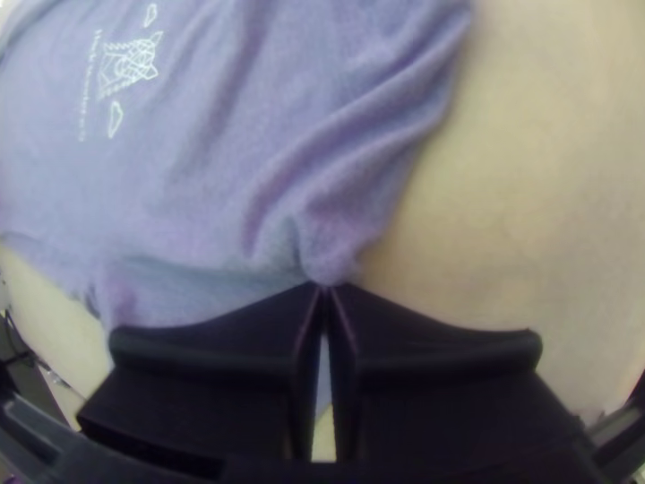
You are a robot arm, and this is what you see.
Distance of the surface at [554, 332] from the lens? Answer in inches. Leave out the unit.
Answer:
4.3
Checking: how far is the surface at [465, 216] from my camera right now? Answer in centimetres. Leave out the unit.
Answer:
11.0
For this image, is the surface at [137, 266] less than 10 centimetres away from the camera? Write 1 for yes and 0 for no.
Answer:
0
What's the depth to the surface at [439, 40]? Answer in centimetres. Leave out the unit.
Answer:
8.9
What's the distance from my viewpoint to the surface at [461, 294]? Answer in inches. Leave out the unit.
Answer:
4.6
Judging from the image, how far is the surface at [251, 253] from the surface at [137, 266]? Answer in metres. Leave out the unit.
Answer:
0.077
